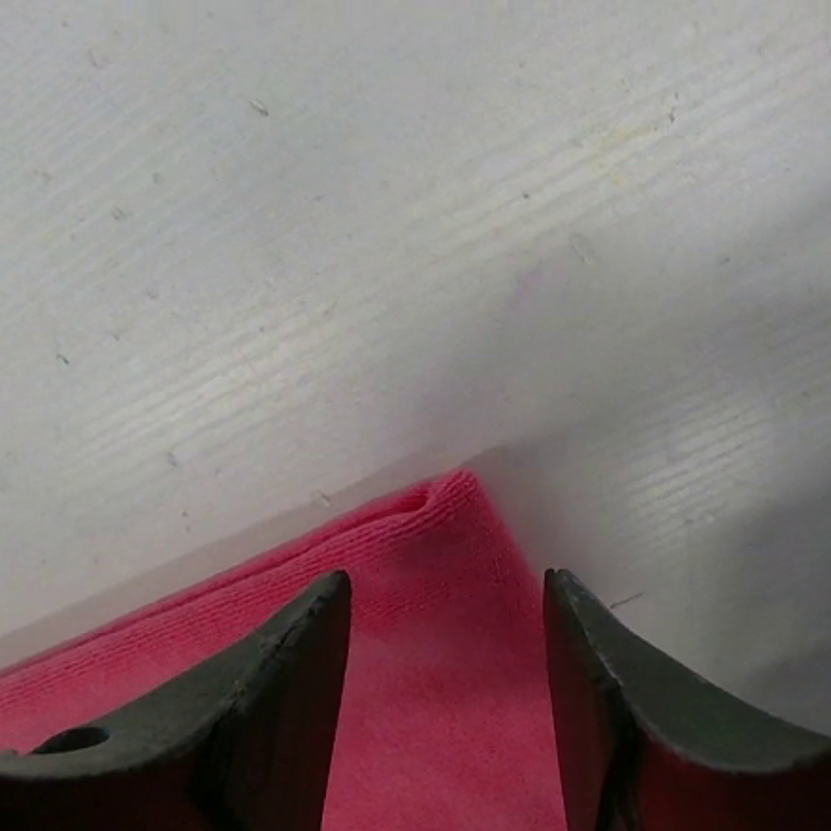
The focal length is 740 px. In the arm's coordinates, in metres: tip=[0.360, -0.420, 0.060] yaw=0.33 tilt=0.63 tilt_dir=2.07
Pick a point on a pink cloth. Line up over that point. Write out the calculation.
Pink cloth: at (445, 811)
Going straight down, the gripper lands at: (468, 531)
Error right in the picture ≈ -0.007 m
Error up in the picture ≈ -0.078 m
Picture right, in the arm's axes = (cos(yaw), sin(yaw)) = (cos(0.33), sin(0.33)) = (0.946, 0.324)
Picture up, in the arm's axes = (-sin(yaw), cos(yaw)) = (-0.324, 0.946)
Move = error right × picture right + error up × picture up = -0.007 × (0.946, 0.324) + (-0.078) × (-0.324, 0.946) = (0.019, -0.076) m
Goal = tip + move = (0.360, -0.420) + (0.019, -0.076) = (0.379, -0.496) m
Length of the move = √(0.019² + (-0.076)²) = 0.078 m
Lined up before moving (within 0.02 m)? 0.078 ≥ 0.02, so no
